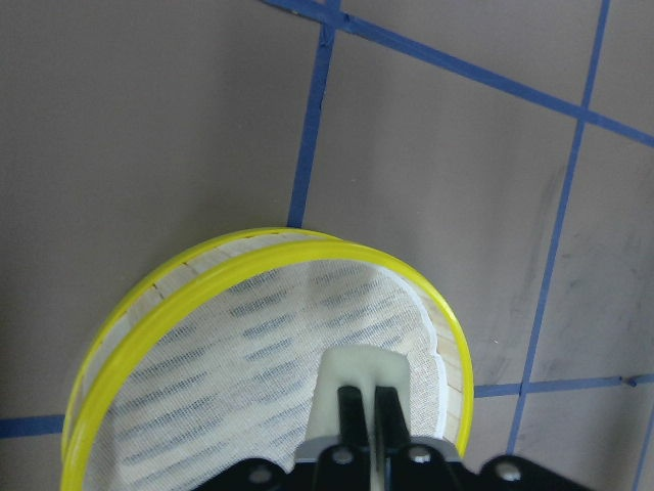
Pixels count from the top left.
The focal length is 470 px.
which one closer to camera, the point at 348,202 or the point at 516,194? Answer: point at 348,202
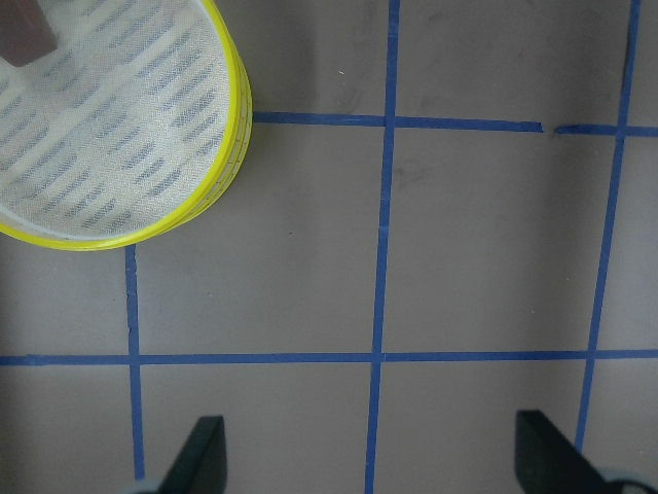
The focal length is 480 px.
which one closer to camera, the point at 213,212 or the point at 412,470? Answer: point at 213,212
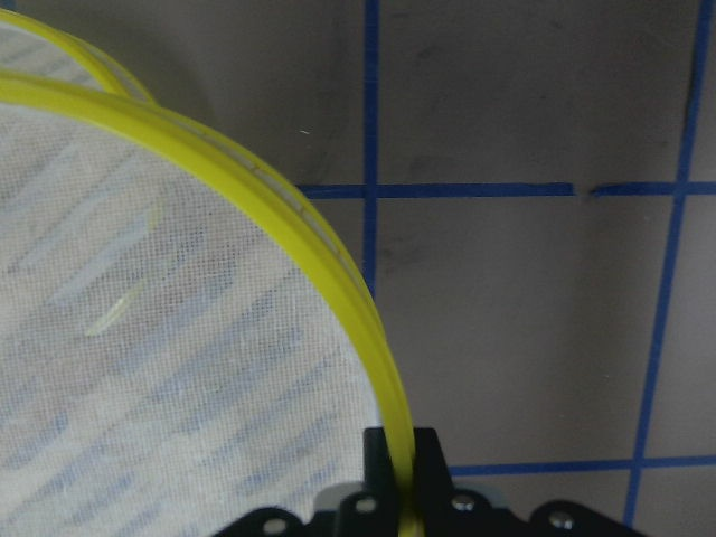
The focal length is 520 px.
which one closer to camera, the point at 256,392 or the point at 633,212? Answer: point at 256,392
